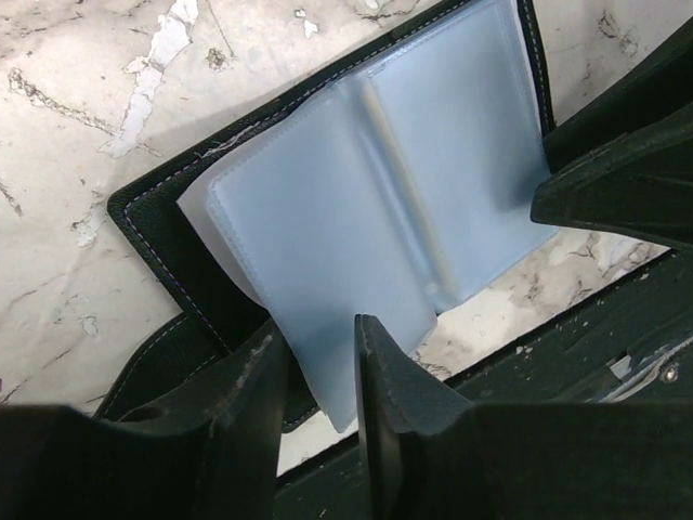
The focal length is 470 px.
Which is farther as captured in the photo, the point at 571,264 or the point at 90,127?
the point at 571,264

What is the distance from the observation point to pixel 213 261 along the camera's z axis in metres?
0.141

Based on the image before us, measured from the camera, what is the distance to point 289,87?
144 mm

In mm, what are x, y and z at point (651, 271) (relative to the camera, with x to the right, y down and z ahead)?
(168, 6, 257)

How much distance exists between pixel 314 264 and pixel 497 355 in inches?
4.68

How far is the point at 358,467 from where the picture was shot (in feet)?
0.652

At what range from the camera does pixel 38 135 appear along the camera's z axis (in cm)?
11.9

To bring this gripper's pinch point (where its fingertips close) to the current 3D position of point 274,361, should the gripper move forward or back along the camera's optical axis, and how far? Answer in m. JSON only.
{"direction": "back", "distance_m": 0.035}

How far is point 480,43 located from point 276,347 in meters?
0.120

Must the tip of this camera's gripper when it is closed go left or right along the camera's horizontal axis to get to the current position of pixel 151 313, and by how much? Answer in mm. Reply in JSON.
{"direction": "left", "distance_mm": 53}

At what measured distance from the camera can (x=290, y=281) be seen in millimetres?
140

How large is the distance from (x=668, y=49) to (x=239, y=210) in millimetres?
144

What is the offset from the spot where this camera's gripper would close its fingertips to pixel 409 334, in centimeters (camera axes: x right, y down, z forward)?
(3.1, 0.7, 2.6)

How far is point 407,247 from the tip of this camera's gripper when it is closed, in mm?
42

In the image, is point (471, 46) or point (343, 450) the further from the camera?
point (343, 450)

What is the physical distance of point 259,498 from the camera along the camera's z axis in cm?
9.5

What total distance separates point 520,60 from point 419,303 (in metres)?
0.095

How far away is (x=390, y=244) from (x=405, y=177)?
23 mm

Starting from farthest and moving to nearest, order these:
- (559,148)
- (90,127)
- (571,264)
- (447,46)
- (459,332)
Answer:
1. (571,264)
2. (459,332)
3. (559,148)
4. (447,46)
5. (90,127)

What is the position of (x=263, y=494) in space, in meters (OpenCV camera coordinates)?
(-0.018, 0.051, 0.102)

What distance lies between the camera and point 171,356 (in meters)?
0.147

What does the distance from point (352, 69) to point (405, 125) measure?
0.024 metres

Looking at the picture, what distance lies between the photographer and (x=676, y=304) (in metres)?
0.274

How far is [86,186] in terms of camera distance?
0.416 feet

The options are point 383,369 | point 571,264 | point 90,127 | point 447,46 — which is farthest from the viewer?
point 571,264

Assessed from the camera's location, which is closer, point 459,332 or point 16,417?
point 16,417

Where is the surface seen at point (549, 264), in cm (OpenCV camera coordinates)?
(9.4, 0.2, 21.7)
